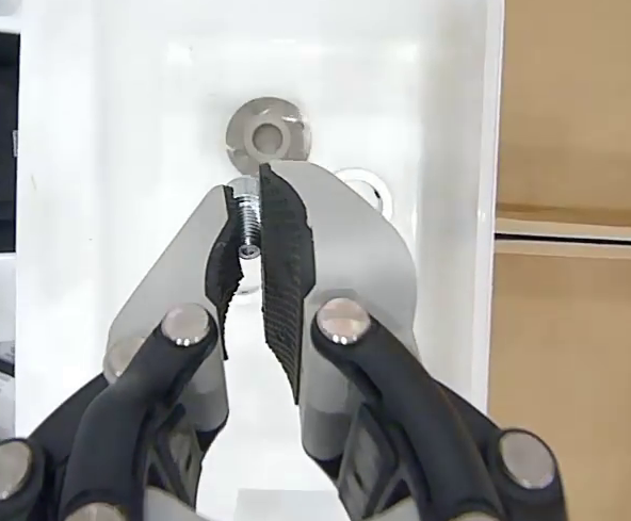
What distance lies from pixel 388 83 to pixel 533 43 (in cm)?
9.9

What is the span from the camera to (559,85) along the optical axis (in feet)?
1.082

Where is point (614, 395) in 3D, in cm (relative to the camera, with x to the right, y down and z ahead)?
(20.6, 9.5, 37.2)

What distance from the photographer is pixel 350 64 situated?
0.327 meters

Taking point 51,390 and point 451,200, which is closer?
point 451,200

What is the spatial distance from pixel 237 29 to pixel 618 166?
0.270 m

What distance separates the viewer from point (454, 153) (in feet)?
0.967

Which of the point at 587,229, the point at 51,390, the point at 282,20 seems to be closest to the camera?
the point at 587,229

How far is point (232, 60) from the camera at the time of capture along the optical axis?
32.4 centimetres

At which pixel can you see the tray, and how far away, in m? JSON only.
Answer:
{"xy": [476, 81], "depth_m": 0.255}

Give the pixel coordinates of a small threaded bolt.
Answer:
[246,215]

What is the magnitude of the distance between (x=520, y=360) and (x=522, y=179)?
0.124 m

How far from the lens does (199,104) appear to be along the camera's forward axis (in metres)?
0.328

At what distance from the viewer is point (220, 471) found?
0.341 meters

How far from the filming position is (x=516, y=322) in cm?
36.0

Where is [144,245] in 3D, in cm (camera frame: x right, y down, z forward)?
(-11.8, -0.9, 34.3)

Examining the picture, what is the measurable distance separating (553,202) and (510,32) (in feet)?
0.381

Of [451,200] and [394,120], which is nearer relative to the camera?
[451,200]

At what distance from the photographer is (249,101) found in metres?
0.326
